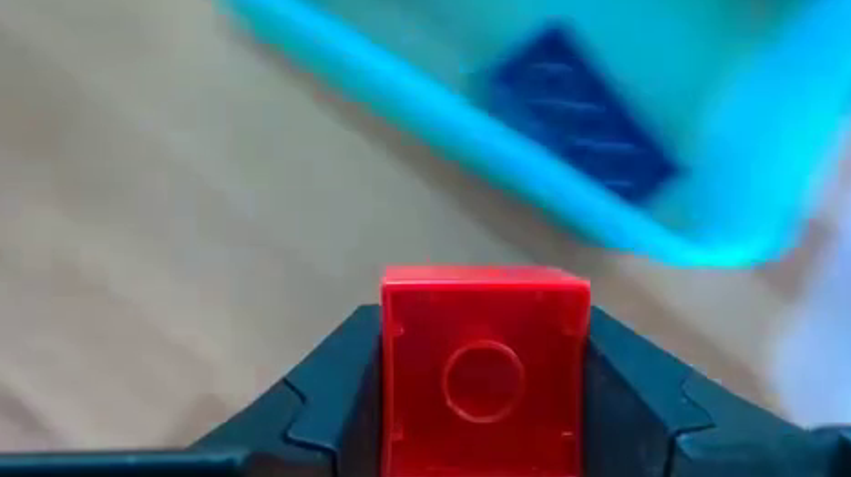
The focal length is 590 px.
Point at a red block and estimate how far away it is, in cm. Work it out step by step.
Location: (483, 323)
Edge pixels: (384, 376), (579, 377)
Apparent size = sqrt((579 - 384)^2 + (377 - 376)^2) = 195 px
Real size ≈ 2.9 cm
Depth = focal length * real size / apparent size = 590 * 2.9 / 195 = 8.8 cm
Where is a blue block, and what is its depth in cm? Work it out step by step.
Location: (553, 99)
Edge pixels: (514, 53), (633, 200)
Apparent size = sqrt((633 - 514)^2 + (200 - 53)^2) = 189 px
Real size ≈ 6.0 cm
Depth = focal length * real size / apparent size = 590 * 6.0 / 189 = 18.7 cm
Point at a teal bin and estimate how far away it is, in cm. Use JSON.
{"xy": [735, 4], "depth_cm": 21.4}
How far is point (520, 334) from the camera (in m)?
0.087
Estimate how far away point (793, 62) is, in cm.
18.3
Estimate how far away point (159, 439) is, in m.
0.189
